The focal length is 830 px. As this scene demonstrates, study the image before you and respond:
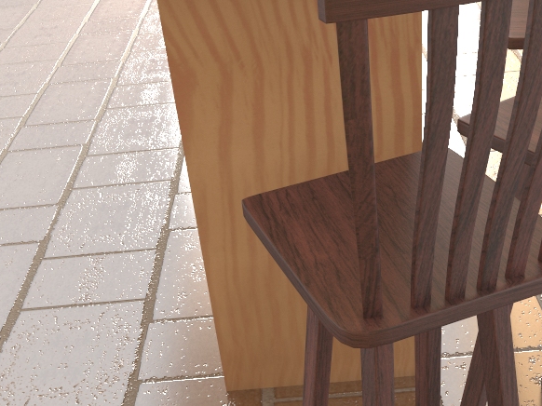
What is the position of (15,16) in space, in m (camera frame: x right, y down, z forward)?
(-1.72, -1.26, 5.72)

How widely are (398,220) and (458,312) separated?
23 cm

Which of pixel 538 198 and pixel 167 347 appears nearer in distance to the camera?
pixel 538 198

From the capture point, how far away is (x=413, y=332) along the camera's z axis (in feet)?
3.49

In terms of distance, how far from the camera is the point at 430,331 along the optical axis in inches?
59.8

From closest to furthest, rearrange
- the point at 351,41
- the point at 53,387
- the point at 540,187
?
the point at 351,41, the point at 540,187, the point at 53,387

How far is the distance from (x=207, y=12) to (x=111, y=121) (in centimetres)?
232

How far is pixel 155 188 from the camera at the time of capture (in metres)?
3.31

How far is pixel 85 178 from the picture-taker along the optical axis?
3457mm

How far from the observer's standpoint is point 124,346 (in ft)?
8.02

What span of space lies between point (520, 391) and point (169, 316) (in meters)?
1.07

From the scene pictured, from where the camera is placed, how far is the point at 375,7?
0.79m

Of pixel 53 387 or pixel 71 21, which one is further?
pixel 71 21

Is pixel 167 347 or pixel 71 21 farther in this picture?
pixel 71 21

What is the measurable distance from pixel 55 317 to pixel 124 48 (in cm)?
260

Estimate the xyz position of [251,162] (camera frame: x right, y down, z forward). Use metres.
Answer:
(-0.04, -0.09, 1.89)

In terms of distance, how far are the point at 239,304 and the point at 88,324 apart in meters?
0.69

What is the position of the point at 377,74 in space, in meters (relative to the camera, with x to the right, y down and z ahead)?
(0.23, -0.28, 1.78)

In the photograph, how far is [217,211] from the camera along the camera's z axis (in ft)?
6.40

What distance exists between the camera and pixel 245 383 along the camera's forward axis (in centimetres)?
221

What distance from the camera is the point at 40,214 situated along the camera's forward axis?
3.22m

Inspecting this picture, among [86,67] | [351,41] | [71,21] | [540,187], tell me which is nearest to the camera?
[351,41]

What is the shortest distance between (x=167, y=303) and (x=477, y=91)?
188 cm
